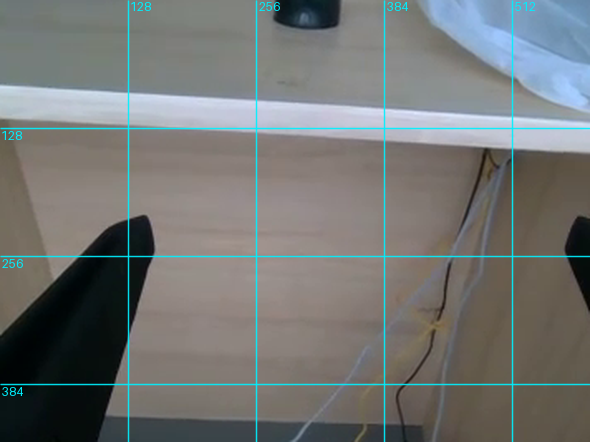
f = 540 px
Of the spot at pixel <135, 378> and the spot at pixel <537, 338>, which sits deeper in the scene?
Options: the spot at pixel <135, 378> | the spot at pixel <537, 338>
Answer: the spot at pixel <135, 378>
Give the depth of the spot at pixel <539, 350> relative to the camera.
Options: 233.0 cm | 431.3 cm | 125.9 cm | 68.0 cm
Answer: 68.0 cm
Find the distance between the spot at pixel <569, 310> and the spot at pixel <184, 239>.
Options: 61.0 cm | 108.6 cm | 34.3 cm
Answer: 61.0 cm
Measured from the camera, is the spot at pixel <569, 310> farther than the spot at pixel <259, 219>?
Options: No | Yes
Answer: No
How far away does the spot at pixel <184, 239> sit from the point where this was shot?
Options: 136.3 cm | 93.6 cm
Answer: 93.6 cm
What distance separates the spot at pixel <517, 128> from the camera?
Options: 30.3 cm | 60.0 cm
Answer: 30.3 cm
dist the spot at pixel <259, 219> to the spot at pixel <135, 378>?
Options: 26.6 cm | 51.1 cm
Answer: 51.1 cm
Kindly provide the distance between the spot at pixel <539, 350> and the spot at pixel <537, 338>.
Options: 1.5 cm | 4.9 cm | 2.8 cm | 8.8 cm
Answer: 1.5 cm
